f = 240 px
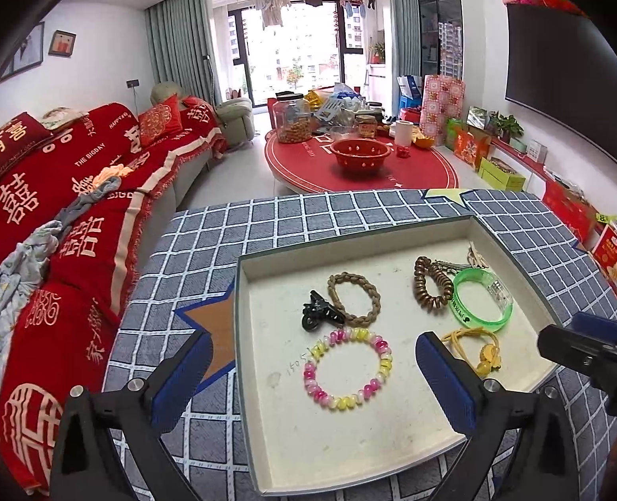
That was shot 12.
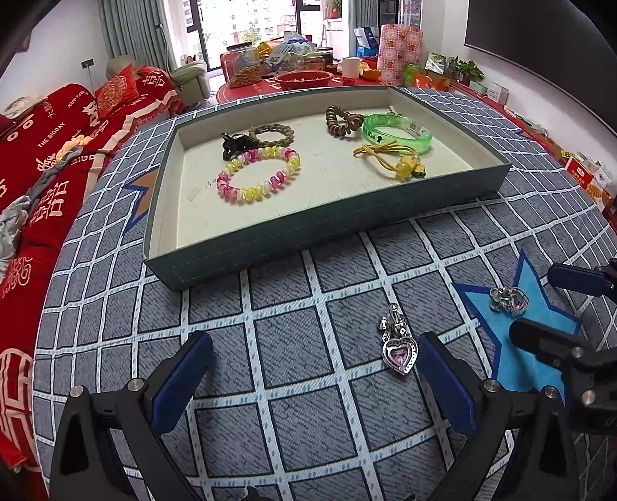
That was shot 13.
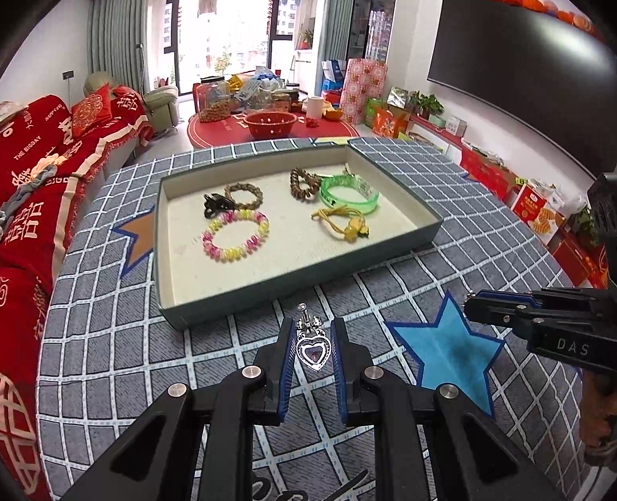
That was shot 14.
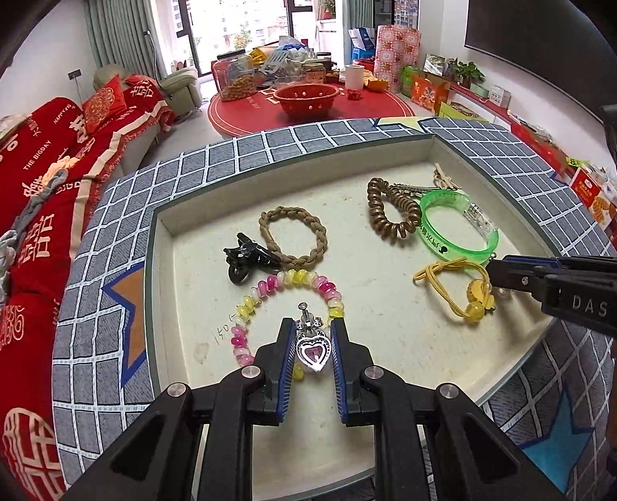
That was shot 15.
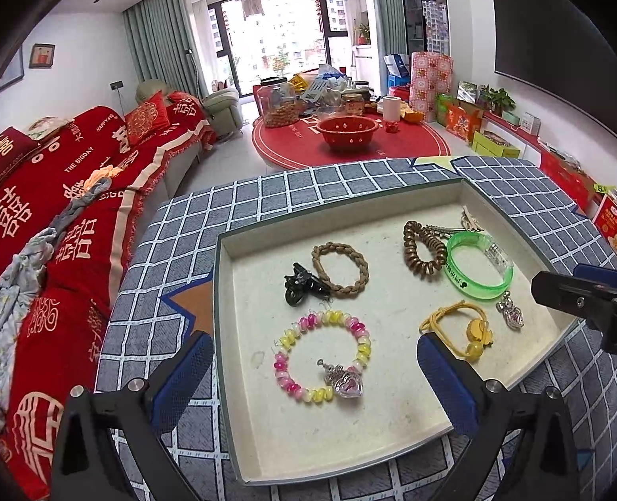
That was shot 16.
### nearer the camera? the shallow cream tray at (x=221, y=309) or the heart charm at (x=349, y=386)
The heart charm

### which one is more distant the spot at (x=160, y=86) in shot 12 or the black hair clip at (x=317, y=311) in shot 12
The spot at (x=160, y=86) in shot 12

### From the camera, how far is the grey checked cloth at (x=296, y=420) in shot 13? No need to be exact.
4 inches

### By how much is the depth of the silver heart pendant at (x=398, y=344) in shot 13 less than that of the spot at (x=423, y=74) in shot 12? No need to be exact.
86 inches

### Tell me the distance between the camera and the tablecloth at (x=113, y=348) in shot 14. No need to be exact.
6 inches

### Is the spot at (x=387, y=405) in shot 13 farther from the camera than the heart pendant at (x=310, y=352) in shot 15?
No

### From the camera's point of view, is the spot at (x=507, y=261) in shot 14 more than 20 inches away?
No

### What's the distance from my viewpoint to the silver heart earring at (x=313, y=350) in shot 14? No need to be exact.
5 inches

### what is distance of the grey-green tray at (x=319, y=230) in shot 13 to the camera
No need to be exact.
5 inches

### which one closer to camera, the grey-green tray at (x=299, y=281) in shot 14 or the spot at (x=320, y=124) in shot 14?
The grey-green tray at (x=299, y=281) in shot 14

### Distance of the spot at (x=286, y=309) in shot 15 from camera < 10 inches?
Yes

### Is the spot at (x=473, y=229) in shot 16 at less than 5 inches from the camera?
No

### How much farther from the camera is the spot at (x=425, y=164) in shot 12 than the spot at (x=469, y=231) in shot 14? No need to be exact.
17 inches

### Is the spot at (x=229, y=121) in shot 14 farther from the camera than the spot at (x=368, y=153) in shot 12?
Yes

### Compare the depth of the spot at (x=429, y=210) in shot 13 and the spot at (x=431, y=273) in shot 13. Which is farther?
The spot at (x=429, y=210) in shot 13

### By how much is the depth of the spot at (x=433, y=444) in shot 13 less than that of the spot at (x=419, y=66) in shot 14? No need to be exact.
70 inches

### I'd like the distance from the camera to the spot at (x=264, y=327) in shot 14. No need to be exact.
7 inches

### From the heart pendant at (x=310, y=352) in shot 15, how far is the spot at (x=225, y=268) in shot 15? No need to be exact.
3 inches

